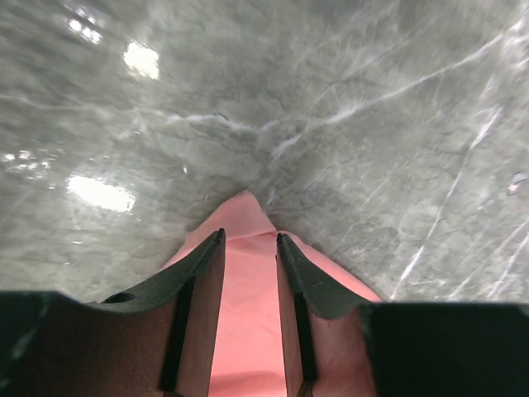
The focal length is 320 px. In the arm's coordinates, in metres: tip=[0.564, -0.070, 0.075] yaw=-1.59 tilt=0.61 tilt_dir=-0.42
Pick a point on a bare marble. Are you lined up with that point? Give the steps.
Bare marble: at (369, 119)
Going straight down, the gripper lands at: (231, 202)
Error right in the picture ≈ 0.088 m
Error up in the picture ≈ 0.049 m
Picture right, in the arm's axes = (cos(yaw), sin(yaw)) = (cos(-1.59), sin(-1.59)) = (-0.019, -1.000)
Picture up, in the arm's axes = (-sin(yaw), cos(yaw)) = (1.000, -0.019)
Move = error right × picture right + error up × picture up = 0.088 × (-0.019, -1.000) + 0.049 × (1.000, -0.019) = (0.047, -0.089) m
Target = tip + move = (0.564, -0.070) + (0.047, -0.089) = (0.611, -0.159) m
Length of the move = √(0.047² + (-0.089)²) = 0.101 m
Lined up (within 0.02 m)? 0.101 ≥ 0.02, so no
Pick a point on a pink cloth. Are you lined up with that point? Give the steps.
Pink cloth: at (249, 368)
Going straight down, the gripper lands at: (231, 202)
Error right in the picture ≈ 0.012 m
Error up in the picture ≈ -0.141 m
Picture right, in the arm's axes = (cos(yaw), sin(yaw)) = (cos(-1.59), sin(-1.59)) = (-0.019, -1.000)
Picture up, in the arm's axes = (-sin(yaw), cos(yaw)) = (1.000, -0.019)
Move = error right × picture right + error up × picture up = 0.012 × (-0.019, -1.000) + (-0.141) × (1.000, -0.019) = (-0.141, -0.009) m
Target = tip + move = (0.564, -0.070) + (-0.141, -0.009) = (0.423, -0.079) m
Length of the move = √((-0.141)² + (-0.009)²) = 0.141 m
Lined up (within 0.02 m)? 0.141 ≥ 0.02, so no
